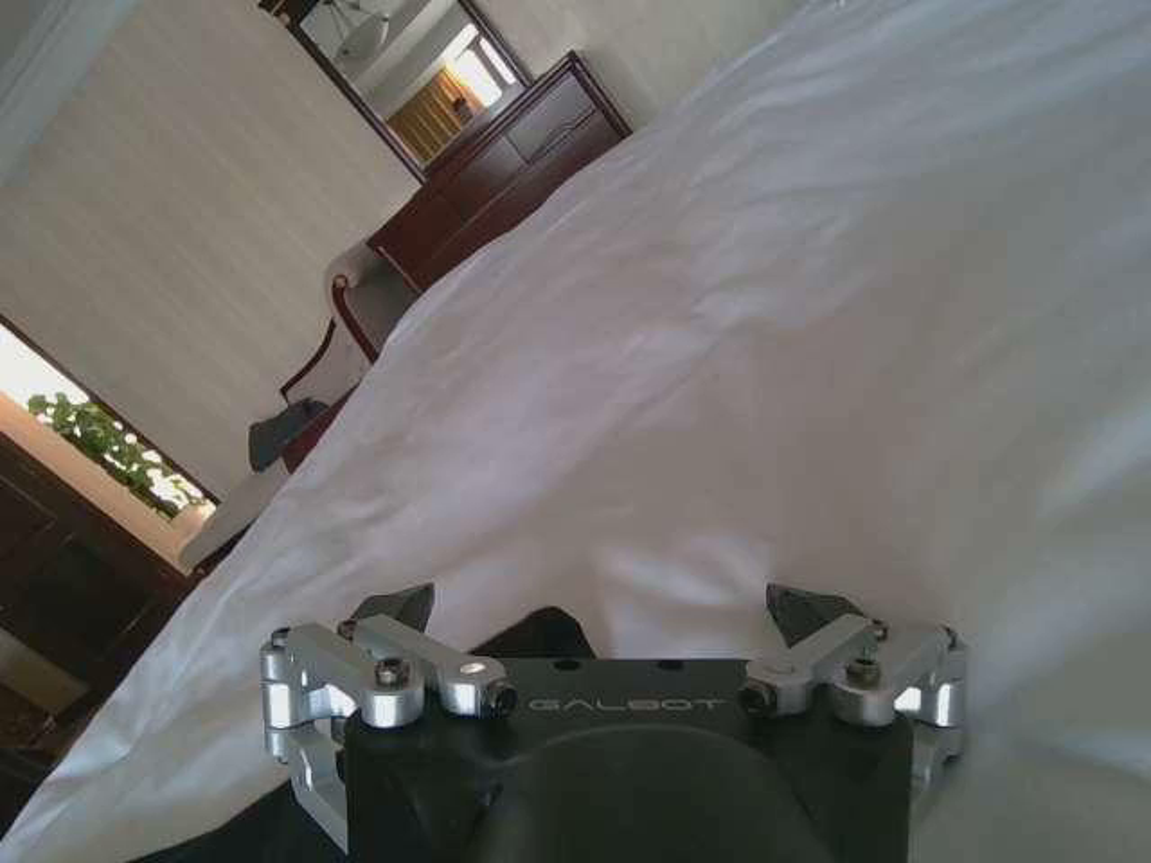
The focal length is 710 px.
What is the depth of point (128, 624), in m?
4.304
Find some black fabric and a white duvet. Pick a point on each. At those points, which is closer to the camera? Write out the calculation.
Black fabric: at (274, 427), depth ~ 367.0 cm
White duvet: at (820, 340), depth ~ 27.7 cm
Compare the depths: 27.7 < 367.0
Closer to the camera: white duvet
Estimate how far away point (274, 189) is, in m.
3.413
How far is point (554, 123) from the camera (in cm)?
275.7
